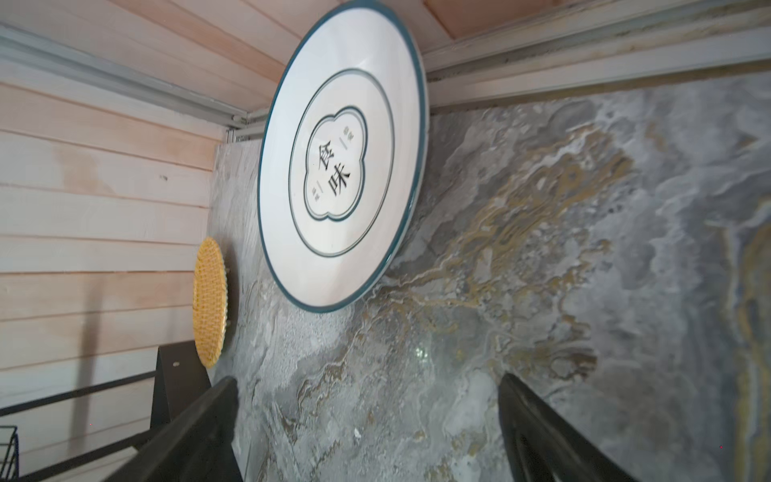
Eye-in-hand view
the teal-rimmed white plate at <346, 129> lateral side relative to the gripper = left
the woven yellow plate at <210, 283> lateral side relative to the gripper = left
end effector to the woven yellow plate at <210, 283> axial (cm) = 28.2
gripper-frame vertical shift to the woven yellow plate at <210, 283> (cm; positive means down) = 16.0
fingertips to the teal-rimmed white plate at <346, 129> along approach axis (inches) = 6.0
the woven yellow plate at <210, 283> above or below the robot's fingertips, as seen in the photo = above
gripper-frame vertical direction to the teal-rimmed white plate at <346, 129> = up
